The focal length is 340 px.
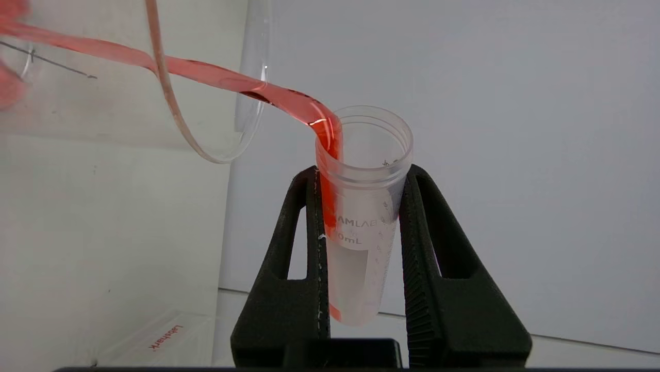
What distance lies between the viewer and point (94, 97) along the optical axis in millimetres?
179

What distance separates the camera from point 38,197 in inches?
6.06

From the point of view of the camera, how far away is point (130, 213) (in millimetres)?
217

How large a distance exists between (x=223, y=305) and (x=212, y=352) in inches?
2.03

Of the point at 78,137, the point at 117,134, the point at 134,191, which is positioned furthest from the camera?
the point at 134,191

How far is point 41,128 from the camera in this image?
152mm

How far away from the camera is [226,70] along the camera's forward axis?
1.019ft

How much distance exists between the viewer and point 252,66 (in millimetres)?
376

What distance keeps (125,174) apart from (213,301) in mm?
202

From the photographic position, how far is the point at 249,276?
1.254 feet

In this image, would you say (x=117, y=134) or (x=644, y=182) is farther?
(x=644, y=182)

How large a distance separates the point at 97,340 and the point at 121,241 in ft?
0.20

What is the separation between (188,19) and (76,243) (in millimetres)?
184

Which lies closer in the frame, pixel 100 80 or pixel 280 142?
pixel 100 80

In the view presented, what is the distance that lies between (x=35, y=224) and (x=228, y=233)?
23.2 centimetres

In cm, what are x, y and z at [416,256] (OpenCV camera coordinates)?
(1.8, 1.4, 7.0)

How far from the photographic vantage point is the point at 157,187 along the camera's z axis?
0.24 metres

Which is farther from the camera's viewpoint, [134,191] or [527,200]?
[527,200]

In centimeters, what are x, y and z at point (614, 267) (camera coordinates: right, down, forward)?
(28.9, 7.9, 34.1)

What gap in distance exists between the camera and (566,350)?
1.141 feet

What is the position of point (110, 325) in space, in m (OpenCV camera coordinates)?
(-0.140, 0.085, 0.210)

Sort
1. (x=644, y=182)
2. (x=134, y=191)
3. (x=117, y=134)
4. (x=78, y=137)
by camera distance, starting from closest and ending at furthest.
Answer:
(x=78, y=137) < (x=117, y=134) < (x=134, y=191) < (x=644, y=182)

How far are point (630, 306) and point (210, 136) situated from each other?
45.2cm
